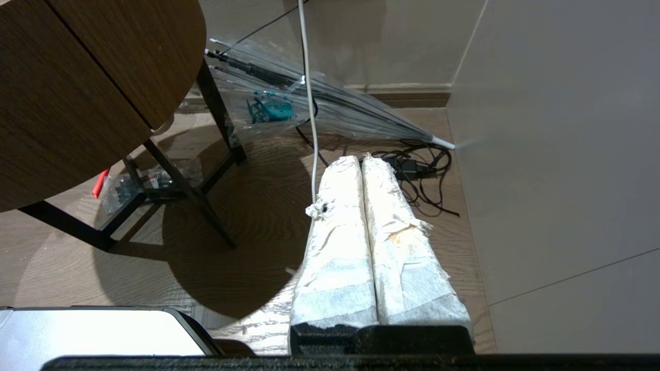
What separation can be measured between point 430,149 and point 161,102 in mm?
607

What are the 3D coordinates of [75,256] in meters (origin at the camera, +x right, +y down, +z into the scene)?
(-0.548, 0.152, 0.708)

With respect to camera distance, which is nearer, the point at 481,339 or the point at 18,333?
the point at 18,333

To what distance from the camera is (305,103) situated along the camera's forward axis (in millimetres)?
722

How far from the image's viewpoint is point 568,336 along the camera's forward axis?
40.8 centimetres

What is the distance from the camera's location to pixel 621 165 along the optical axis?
32.8 centimetres

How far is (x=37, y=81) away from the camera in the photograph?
22.8 cm

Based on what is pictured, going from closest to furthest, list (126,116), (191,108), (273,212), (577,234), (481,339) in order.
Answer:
(126,116), (577,234), (481,339), (273,212), (191,108)

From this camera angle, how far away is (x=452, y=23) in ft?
2.124

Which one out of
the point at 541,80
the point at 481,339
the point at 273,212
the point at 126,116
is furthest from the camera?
the point at 273,212

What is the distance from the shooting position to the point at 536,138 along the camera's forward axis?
1.533 ft

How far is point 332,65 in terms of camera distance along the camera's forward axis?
75.3 cm

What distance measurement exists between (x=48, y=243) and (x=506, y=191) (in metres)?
0.932

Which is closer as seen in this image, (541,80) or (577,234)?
(577,234)

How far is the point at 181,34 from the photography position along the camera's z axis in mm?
325

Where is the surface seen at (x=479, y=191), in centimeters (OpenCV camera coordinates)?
(29.5, 1.2, 65.4)

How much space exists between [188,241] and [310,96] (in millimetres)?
414

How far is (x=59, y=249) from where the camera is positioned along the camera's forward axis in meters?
0.714

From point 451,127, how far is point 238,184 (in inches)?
20.70

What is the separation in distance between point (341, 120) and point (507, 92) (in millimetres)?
338

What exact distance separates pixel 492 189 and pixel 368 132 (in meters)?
0.295

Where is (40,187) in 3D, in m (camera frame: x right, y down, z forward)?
(-0.252, 0.001, 0.286)

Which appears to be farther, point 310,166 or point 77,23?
point 310,166
